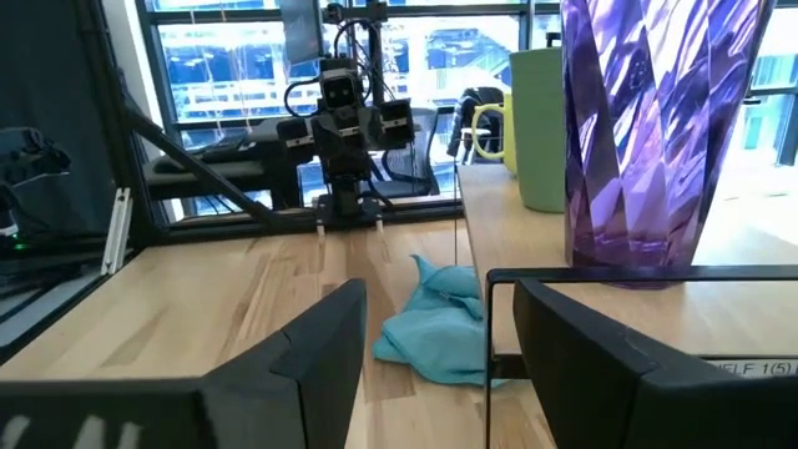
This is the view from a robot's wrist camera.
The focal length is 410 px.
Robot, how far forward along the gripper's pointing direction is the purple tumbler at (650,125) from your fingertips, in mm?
Roughly 82 millimeters.

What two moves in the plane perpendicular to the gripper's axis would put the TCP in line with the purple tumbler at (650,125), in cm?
It's 9.5 centimeters to the right and 3.5 centimeters up in the gripper's frame.

